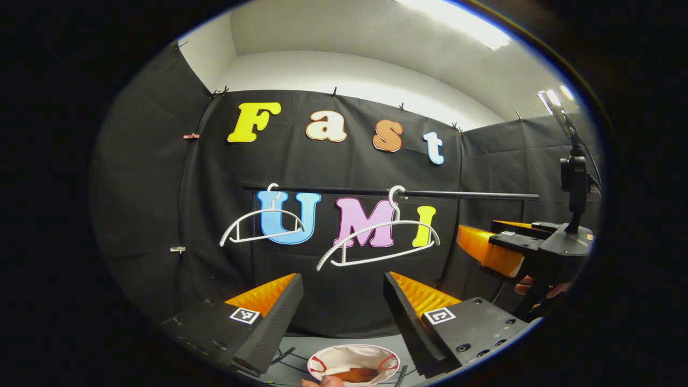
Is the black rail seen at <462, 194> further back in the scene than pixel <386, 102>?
no
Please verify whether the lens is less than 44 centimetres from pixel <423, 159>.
no
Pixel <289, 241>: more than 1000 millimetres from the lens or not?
no
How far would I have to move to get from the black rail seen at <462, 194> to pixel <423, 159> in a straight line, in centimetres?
85.5 centimetres
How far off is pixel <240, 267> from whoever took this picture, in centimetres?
77.4 centimetres
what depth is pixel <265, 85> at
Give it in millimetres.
965 millimetres
